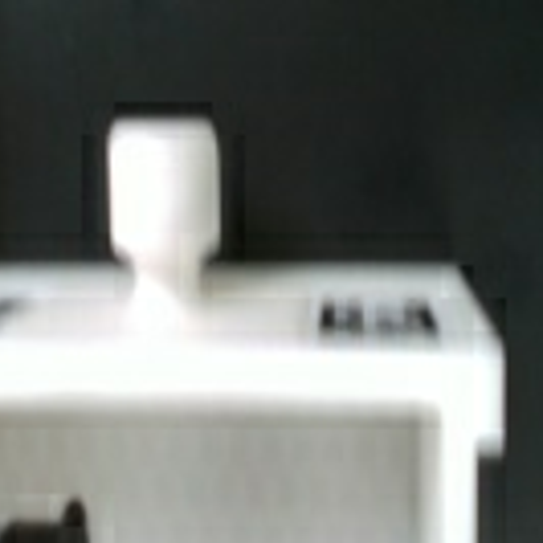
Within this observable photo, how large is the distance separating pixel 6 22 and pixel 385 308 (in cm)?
8.7

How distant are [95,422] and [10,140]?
0.128 ft

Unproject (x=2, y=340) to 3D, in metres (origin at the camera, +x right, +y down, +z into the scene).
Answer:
(-0.042, 0.006, 0.106)

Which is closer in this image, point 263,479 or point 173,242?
point 173,242

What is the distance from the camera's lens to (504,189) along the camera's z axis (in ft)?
0.430

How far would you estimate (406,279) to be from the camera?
0.132m

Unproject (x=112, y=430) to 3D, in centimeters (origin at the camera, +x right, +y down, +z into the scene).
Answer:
(-3.5, 2.0, 14.7)

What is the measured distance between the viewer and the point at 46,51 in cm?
14.0

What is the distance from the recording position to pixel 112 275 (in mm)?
139

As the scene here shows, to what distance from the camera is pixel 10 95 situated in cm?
14.2

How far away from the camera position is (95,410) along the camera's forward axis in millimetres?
147

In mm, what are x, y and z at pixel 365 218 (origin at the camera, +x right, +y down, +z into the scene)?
(20, -6, 135)

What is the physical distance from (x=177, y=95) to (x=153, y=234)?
0.107 ft

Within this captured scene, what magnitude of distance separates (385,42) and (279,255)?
0.111 ft

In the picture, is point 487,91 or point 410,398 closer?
point 410,398

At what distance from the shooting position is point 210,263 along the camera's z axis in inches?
5.54

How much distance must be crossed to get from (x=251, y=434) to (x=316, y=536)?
19mm

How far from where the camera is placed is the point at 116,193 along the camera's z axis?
0.368 ft

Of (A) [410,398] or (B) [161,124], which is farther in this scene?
(B) [161,124]

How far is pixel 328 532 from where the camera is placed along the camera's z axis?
0.472ft

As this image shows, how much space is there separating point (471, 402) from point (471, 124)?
4.8 cm
